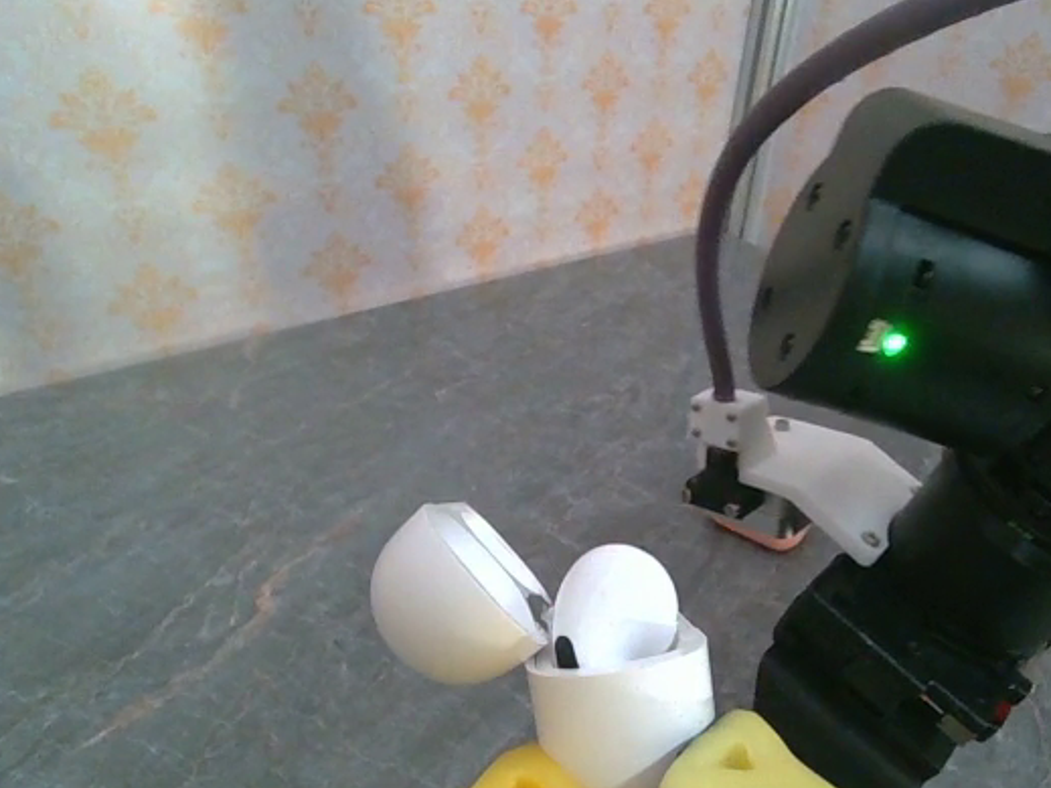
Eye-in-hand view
Prompt: To swap the places of the lid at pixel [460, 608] and the white earbud at pixel [618, 602], which way in the image must the white earbud at pixel [618, 602] move, right or left?
Response: Left

Prompt: If the lid and the white earbud at pixel [618, 602] swapped places, on which side of the white earbud at pixel [618, 602] would the lid then be in the image, left or right?
Response: Right

